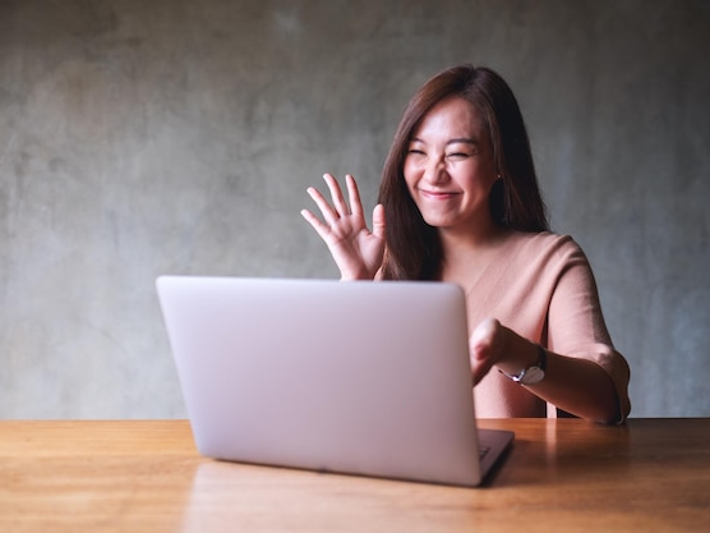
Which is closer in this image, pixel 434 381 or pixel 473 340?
pixel 434 381

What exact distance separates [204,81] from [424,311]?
298cm

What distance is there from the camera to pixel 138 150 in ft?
12.2

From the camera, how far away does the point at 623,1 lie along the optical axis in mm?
3632

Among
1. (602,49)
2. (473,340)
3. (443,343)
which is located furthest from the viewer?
(602,49)

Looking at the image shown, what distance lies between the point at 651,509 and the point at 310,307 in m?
0.45

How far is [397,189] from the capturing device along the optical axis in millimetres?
2004

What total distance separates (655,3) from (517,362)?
9.45 feet

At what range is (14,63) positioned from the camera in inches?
145

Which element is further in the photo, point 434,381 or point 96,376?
point 96,376

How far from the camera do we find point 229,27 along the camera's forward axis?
12.1ft

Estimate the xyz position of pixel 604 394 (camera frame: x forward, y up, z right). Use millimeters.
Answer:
(1388, -206, 403)

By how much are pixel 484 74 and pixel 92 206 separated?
2.31 m

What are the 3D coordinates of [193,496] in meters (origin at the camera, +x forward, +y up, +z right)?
(1.03, -0.27, -0.19)

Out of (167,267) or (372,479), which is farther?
(167,267)

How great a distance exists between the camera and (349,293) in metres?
0.97

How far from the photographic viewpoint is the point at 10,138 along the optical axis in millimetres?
3707

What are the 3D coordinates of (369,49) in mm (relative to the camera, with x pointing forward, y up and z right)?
(3683, 925, 63)

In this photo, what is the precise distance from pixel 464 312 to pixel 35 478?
0.60m

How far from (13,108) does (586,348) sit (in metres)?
2.94

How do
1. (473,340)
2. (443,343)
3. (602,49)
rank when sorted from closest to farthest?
(443,343), (473,340), (602,49)

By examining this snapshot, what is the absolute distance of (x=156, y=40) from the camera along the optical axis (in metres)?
3.70

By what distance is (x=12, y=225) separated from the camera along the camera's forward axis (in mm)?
3728
